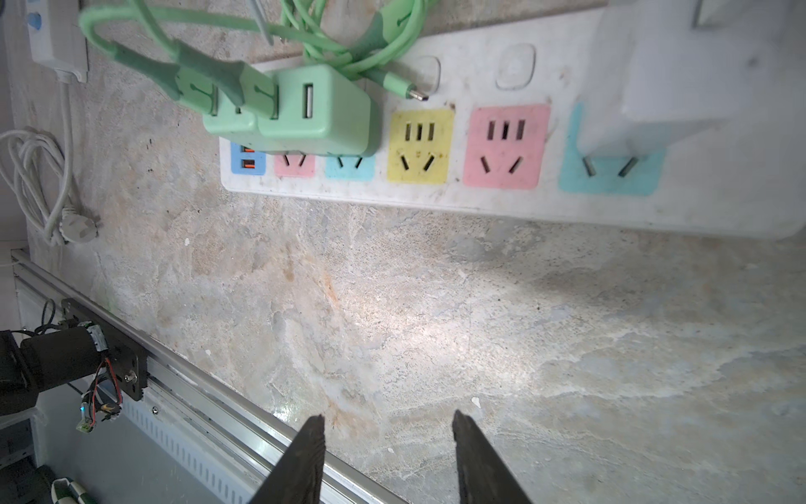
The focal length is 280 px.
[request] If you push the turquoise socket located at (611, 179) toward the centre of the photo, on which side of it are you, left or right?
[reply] Right
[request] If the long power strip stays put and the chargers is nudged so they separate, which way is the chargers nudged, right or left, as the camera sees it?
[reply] Left
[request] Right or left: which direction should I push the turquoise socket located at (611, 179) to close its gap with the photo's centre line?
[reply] Left
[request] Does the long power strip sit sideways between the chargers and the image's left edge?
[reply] No
